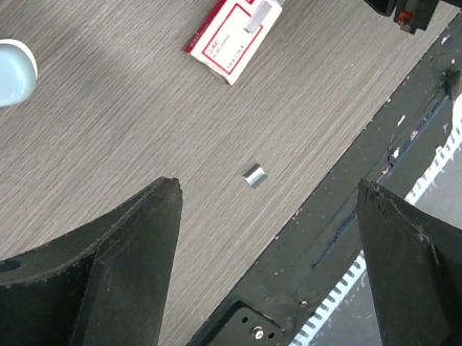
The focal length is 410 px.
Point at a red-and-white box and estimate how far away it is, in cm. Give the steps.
Pixel: (244, 16)
Edges: (213, 10), (260, 42)
Span in the image = √((260 − 213)² + (42 − 10)²) = 57 px
Actual span ≈ 4.0 cm
Distance = focal length × actual span / span in the image = 410 × 4.0 / 57 = 28.8 cm
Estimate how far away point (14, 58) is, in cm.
18.9
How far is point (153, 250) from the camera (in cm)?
11.5
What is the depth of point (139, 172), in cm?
28.7
